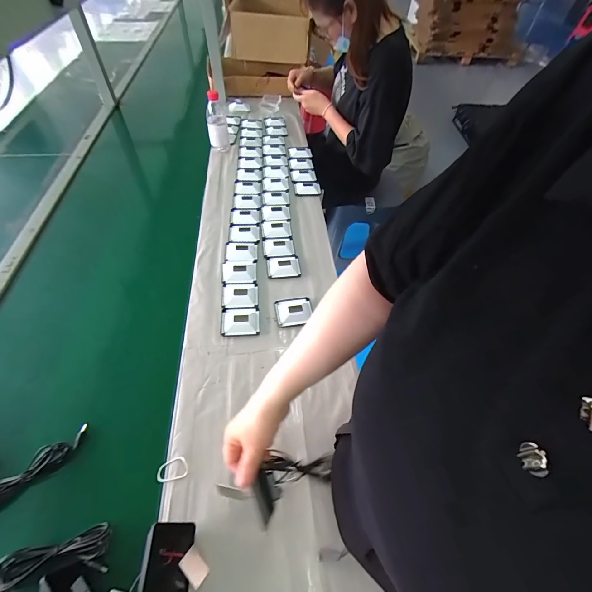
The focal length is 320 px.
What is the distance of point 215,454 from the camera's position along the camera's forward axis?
1.687 feet

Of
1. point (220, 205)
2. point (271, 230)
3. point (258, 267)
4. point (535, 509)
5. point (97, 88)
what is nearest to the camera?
point (535, 509)

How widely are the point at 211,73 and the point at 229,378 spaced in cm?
132.0

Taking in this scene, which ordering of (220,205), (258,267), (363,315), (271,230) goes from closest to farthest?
(363,315) < (258,267) < (271,230) < (220,205)

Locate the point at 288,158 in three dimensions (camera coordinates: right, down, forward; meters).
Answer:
(-0.025, -0.478, 1.103)

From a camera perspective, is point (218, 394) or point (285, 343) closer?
point (218, 394)

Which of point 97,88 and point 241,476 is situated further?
point 97,88

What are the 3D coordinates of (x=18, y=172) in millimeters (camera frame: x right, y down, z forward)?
(-992, -441, 1128)

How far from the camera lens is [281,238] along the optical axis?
2.754 ft

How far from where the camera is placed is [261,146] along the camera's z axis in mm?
1123

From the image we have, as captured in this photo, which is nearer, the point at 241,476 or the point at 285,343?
the point at 241,476

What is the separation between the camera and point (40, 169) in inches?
45.42

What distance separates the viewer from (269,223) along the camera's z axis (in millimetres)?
861

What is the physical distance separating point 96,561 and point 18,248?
0.71m

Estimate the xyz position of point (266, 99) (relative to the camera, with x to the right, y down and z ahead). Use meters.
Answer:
(-0.131, -0.860, 1.388)

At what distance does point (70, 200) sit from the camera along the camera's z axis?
126.0 cm

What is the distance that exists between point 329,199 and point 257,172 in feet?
1.29

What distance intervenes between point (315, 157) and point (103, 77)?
785mm

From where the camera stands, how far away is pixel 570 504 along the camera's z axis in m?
0.13

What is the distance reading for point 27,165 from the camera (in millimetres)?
1125

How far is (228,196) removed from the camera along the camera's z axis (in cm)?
104.0

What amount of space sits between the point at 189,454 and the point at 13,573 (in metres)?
0.24

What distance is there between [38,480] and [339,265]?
1321 millimetres
